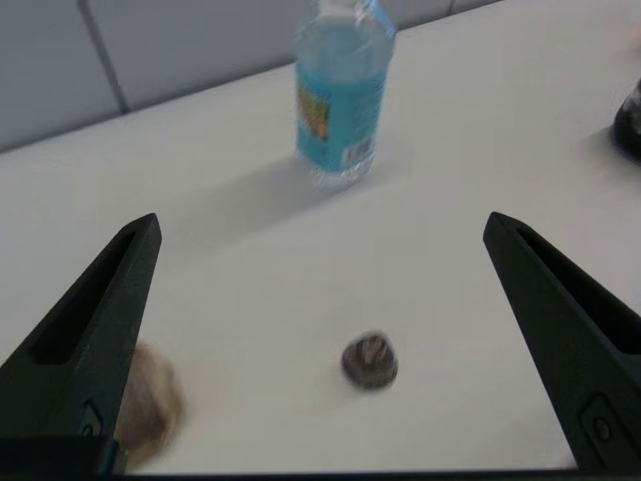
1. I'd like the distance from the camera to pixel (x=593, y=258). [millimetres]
334
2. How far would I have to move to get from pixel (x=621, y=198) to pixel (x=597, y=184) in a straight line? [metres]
0.021
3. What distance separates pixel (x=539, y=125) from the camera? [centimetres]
42.1
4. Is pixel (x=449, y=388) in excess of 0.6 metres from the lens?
No
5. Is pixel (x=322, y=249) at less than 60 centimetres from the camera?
Yes
